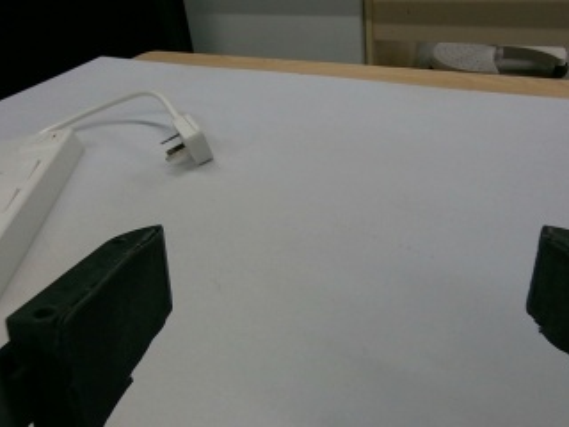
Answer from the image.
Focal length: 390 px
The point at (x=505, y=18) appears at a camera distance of 117.1 centimeters.
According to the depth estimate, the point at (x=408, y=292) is 20.5 centimeters from the camera.
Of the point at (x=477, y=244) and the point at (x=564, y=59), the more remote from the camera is the point at (x=564, y=59).
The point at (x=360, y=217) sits 25.8 centimeters from the camera.
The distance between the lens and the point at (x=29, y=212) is 30.8 centimeters.
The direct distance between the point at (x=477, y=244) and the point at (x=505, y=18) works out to 128.6 centimeters.
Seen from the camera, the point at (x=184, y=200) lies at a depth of 31.1 centimeters.
